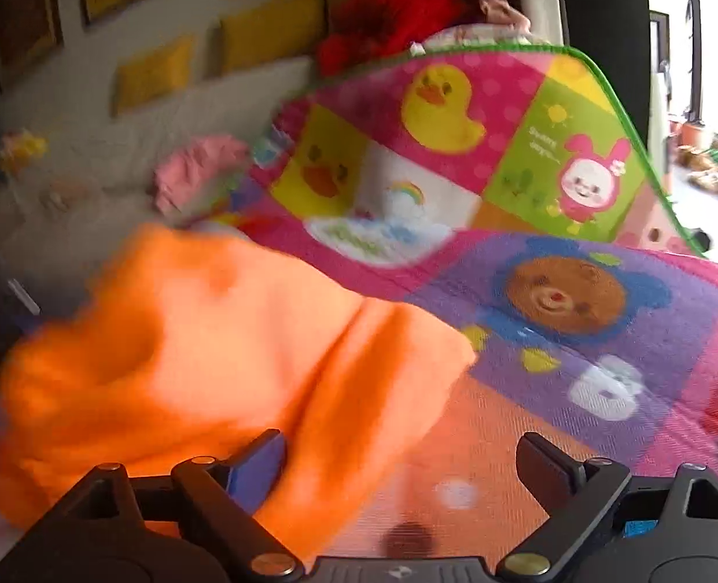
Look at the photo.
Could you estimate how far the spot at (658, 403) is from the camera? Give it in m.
0.175
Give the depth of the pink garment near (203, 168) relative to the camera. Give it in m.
1.014
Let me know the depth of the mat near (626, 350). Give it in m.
0.211
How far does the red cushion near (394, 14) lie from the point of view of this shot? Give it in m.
0.879
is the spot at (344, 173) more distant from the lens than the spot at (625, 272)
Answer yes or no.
Yes
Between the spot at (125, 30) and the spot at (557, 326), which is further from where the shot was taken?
spot at (125, 30)
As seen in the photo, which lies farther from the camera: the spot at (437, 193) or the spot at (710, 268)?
spot at (437, 193)
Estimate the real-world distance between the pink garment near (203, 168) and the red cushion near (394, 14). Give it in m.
0.596
